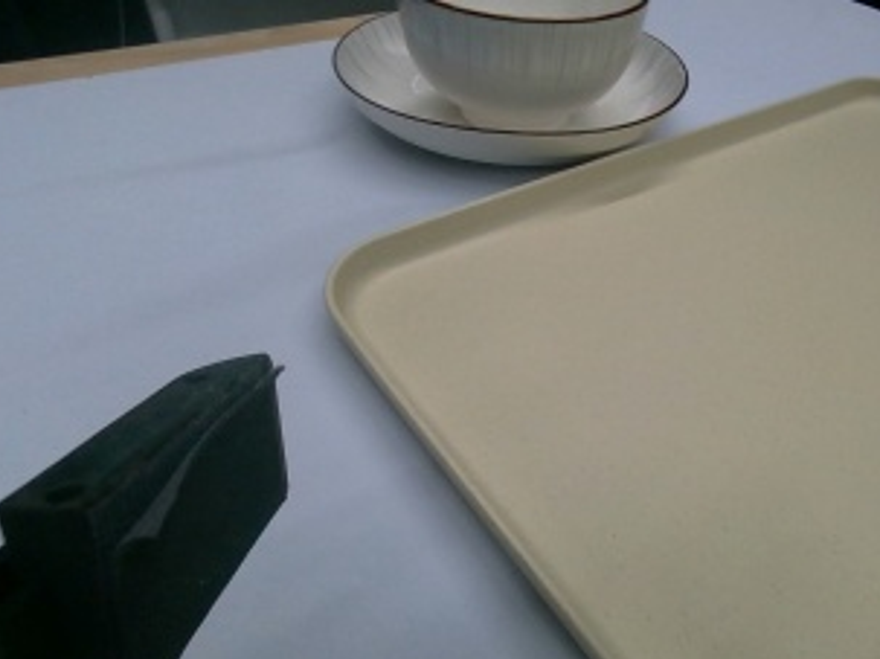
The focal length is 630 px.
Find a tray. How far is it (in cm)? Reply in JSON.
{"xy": [640, 335], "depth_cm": 22.4}
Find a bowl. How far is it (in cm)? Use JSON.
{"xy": [521, 59], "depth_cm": 25.8}
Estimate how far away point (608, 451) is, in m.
0.188
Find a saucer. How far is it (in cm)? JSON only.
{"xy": [579, 137], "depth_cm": 27.2}
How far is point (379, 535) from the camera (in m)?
0.166
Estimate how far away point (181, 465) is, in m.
0.067
